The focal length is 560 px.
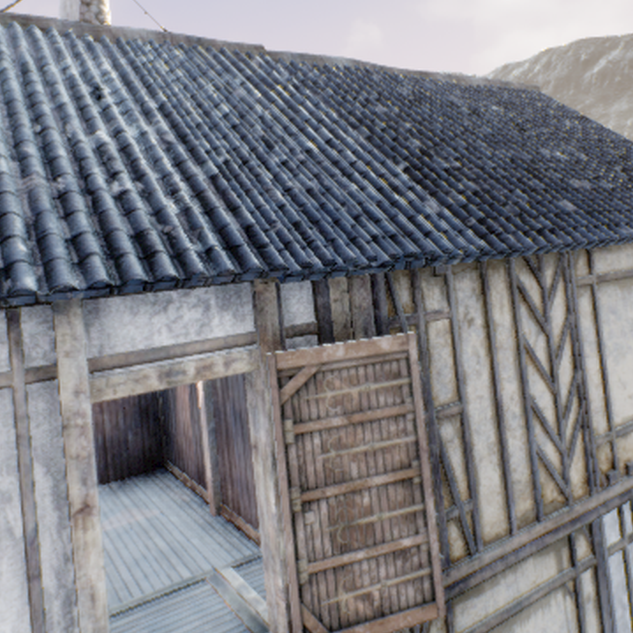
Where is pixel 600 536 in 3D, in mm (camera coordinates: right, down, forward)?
(3081, 2337, 6478)

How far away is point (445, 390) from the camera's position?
531 centimetres

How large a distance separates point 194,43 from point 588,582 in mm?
7705

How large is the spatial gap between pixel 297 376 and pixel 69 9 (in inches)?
334

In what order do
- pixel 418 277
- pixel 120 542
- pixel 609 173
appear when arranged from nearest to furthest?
pixel 418 277, pixel 120 542, pixel 609 173

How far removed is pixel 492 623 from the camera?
5.60 meters

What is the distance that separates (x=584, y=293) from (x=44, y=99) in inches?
231

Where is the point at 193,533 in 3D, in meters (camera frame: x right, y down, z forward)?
(-1.42, 2.45, 6.90)

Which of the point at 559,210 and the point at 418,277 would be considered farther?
the point at 559,210

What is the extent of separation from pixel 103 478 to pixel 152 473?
72 cm

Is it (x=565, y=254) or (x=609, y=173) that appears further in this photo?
(x=609, y=173)

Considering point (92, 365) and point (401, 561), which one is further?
point (401, 561)

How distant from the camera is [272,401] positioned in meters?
4.24

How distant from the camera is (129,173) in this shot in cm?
410

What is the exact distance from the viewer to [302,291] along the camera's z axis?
449 cm

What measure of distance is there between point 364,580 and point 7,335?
3.07m

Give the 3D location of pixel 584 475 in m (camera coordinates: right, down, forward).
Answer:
(2.91, 1.67, 6.39)

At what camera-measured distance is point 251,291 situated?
4.26 meters

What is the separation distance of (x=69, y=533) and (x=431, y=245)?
3.17 metres

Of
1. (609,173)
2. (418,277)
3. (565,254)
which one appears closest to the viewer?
(418,277)

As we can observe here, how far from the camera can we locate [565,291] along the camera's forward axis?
623 cm

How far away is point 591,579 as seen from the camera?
6446 mm

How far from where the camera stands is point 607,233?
18.6 ft
